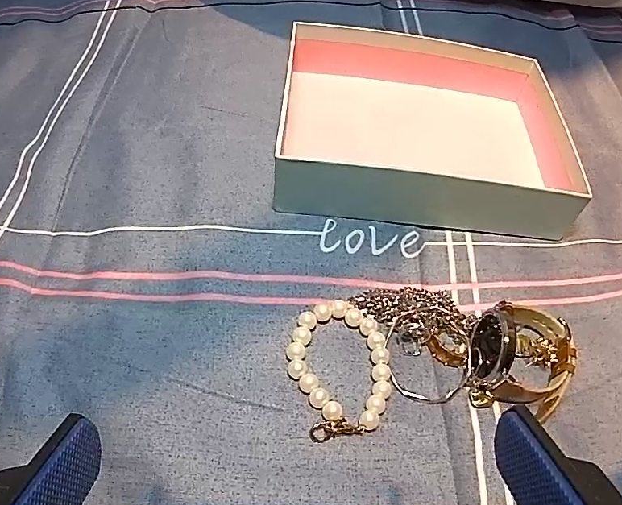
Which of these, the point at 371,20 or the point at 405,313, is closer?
the point at 405,313

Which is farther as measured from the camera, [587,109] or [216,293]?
[587,109]

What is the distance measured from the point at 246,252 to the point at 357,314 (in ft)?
0.24

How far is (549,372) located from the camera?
10.08 inches

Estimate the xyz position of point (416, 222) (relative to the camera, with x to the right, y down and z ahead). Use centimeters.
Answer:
(6.7, -1.9, 30.9)

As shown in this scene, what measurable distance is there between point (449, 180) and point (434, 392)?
0.12m

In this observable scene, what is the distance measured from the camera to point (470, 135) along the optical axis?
0.36 metres

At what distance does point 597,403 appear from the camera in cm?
24.2

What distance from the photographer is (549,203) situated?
0.927ft

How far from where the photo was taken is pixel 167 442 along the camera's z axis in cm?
21.7

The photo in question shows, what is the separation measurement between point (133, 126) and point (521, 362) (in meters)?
0.31

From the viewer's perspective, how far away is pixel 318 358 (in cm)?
25.2

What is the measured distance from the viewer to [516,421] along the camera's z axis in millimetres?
107

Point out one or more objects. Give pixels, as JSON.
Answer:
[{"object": "gold watch", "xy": [520, 365]}, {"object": "thin silver ring", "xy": [419, 387]}, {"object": "silver chain", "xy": [412, 304]}, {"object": "pearl bracelet", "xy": [342, 365]}]

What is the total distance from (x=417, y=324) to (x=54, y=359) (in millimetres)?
202

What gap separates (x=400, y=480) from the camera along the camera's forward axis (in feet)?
0.70

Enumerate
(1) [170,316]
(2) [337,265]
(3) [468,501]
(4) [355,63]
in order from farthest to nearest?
(4) [355,63]
(2) [337,265]
(1) [170,316]
(3) [468,501]

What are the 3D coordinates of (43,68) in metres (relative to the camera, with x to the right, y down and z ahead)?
(-0.250, -0.176, 0.396)
